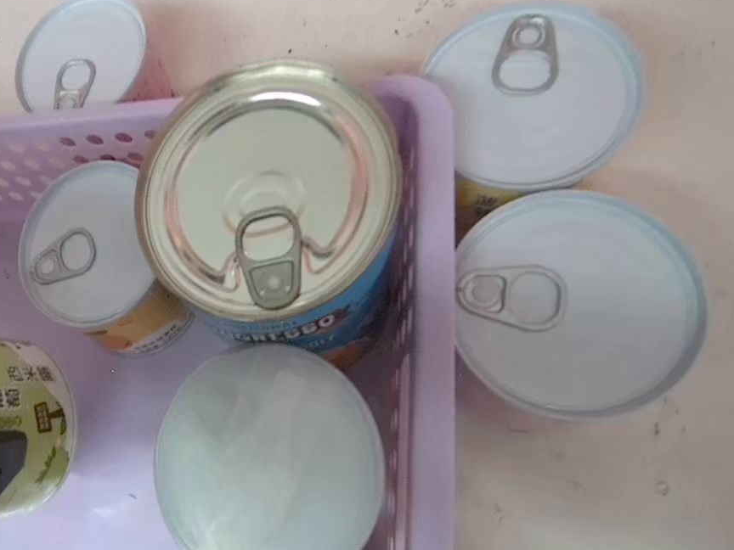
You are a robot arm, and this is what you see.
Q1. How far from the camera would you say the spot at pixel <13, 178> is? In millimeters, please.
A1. 278

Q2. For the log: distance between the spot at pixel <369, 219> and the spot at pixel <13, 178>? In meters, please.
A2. 0.213

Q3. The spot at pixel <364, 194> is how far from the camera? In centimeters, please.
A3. 19.1

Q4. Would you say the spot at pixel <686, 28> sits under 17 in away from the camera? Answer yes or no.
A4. yes

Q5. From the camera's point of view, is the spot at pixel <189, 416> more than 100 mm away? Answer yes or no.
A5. yes

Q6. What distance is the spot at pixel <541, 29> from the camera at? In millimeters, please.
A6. 269

